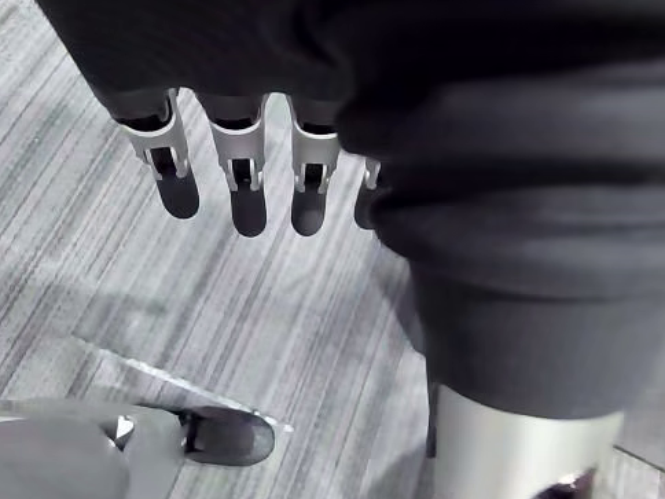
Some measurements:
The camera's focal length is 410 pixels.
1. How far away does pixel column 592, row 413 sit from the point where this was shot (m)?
It's roughly 0.071 m from the lens.
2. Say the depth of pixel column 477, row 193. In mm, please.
60 mm from the camera.
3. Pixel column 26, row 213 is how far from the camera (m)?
That's 0.514 m.
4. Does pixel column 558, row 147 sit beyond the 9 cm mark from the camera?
Nope.
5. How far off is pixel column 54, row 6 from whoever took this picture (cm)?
Estimated at 6.8 cm.
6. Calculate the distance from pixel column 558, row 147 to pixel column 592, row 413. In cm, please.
It's about 5.0 cm.
